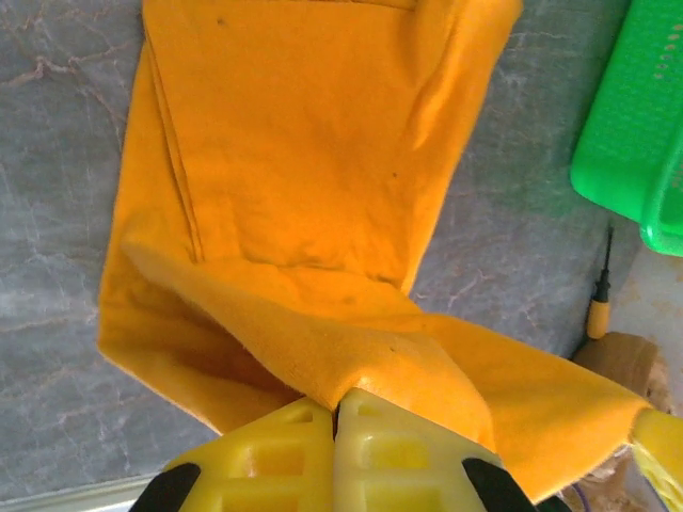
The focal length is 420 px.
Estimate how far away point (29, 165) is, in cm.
19.3
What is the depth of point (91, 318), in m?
0.23
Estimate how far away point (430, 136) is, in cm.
28.6
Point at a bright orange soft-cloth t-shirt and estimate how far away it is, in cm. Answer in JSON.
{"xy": [300, 130], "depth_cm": 24.5}
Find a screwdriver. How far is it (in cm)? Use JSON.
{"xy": [599, 312], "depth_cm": 51.9}
